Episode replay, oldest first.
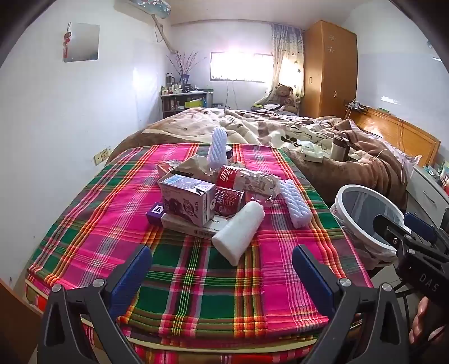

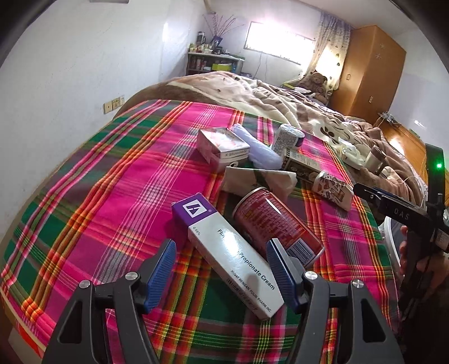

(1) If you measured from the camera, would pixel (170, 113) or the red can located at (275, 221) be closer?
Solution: the red can located at (275, 221)
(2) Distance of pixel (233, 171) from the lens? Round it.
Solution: 0.20 m
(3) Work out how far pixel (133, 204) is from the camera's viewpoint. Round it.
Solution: 0.17 m
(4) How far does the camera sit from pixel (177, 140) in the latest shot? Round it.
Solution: 0.27 m
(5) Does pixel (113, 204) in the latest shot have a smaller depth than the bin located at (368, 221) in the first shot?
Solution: yes
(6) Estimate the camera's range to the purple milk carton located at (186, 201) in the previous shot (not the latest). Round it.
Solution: 0.22 m
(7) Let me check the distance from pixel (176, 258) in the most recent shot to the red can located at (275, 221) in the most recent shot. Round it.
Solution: 0.09 m
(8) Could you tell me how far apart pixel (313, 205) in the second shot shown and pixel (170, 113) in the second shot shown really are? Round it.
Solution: 0.34 m
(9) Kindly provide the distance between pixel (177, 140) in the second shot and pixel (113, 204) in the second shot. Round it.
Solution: 0.16 m
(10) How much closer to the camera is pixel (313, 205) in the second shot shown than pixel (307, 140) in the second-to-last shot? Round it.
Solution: 0.62 m
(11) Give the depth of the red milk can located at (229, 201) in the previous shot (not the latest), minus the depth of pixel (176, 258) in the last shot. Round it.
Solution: 0.10 m
